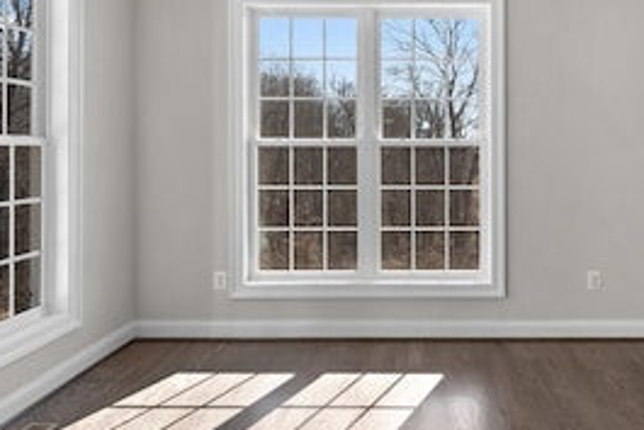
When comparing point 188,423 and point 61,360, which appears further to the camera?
point 61,360

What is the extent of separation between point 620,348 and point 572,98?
1.62m

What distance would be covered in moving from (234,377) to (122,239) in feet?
4.01

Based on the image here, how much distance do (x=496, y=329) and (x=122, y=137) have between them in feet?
8.76

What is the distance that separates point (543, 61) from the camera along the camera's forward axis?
171 inches

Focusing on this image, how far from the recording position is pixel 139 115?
4.72 metres

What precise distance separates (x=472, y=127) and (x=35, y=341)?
277 cm

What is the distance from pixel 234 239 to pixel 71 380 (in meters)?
1.21

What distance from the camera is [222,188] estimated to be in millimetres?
4698

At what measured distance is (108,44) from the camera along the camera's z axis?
435 centimetres

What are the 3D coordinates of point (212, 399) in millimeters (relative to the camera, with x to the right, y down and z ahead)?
(-508, 895, 3699)

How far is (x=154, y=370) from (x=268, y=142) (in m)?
1.55

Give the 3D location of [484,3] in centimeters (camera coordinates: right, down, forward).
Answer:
(107, -139, 437)

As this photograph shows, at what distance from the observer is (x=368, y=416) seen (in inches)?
133

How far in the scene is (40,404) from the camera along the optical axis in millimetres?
3767

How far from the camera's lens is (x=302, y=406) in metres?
3.53

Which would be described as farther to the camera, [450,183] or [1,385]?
[450,183]

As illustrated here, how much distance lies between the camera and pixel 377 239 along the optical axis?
4.70 meters

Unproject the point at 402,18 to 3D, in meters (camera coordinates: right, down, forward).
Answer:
(0.55, -1.32, 4.56)

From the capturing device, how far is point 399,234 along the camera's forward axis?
4.69 metres

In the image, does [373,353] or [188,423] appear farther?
[373,353]
